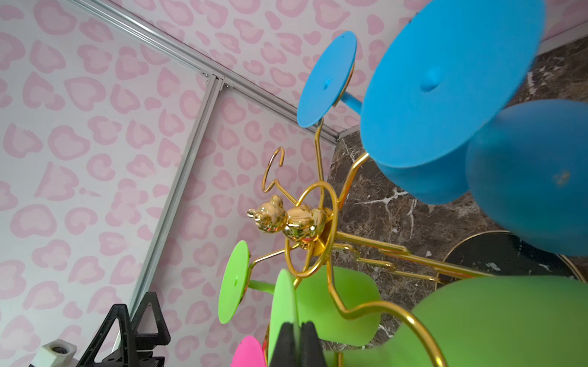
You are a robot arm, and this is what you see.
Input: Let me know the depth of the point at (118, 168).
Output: 23.5 in
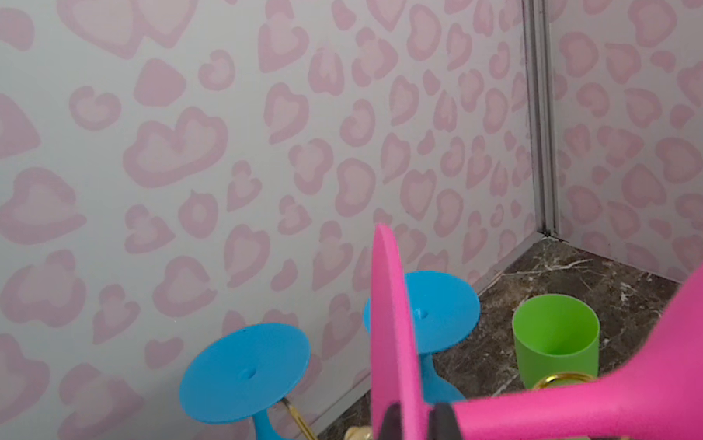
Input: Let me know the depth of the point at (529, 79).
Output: 34.0 in
